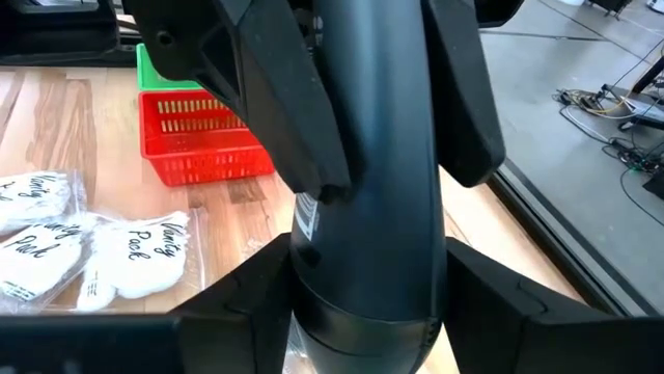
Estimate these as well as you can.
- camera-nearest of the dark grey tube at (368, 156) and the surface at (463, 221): dark grey tube at (368, 156)
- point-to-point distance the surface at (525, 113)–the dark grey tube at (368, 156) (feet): 9.9
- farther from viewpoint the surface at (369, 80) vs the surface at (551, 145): surface at (551, 145)
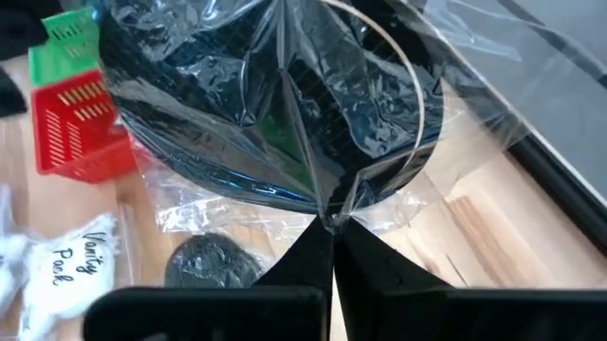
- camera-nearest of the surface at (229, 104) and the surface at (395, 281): surface at (395, 281)
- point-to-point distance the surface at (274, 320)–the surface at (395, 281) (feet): 0.1
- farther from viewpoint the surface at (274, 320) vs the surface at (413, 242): surface at (413, 242)
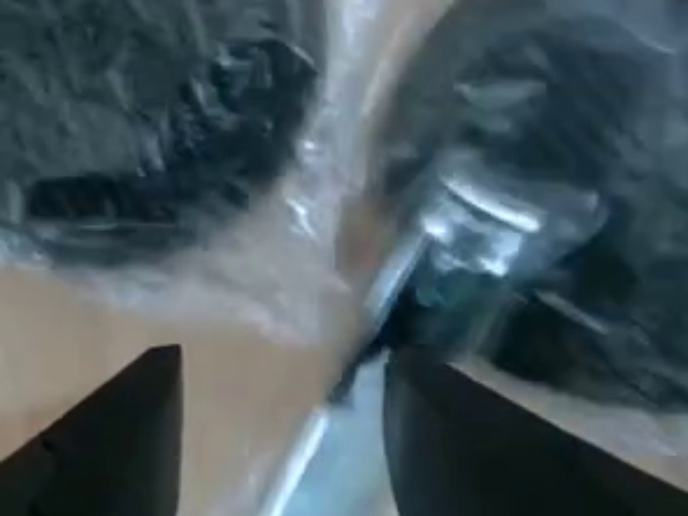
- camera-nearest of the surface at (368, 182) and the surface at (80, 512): surface at (80, 512)
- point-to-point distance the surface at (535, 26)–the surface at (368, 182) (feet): 0.1
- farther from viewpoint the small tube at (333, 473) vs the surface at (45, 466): small tube at (333, 473)
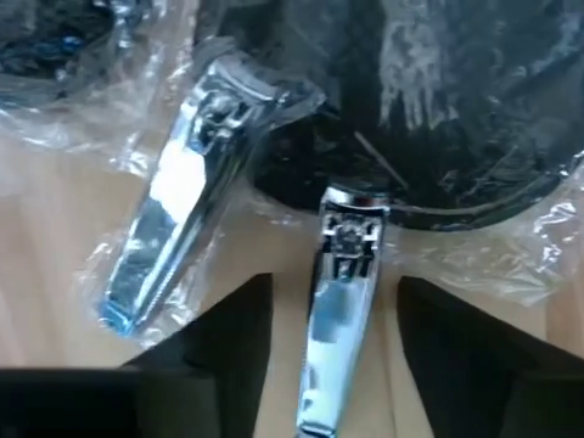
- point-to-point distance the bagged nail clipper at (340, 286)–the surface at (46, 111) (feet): 0.2
